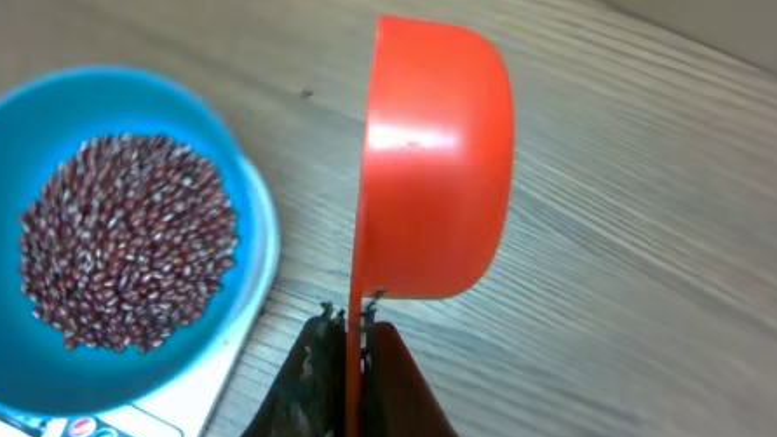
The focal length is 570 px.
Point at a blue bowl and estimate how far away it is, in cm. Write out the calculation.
Position in the image: (4, 354)
Edges: (51, 75), (108, 408)
Span in the image = sqrt((108 - 51)**2 + (408 - 75)**2) = 338 px
True span ~ 16.5 cm
Depth = focal length * true span / span in the image = 570 * 16.5 / 338 = 27.8 cm
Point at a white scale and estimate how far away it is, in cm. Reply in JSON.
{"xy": [154, 429], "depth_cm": 32.0}
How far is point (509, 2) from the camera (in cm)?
41.0
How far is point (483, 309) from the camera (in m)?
0.355
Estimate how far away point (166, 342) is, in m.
0.310
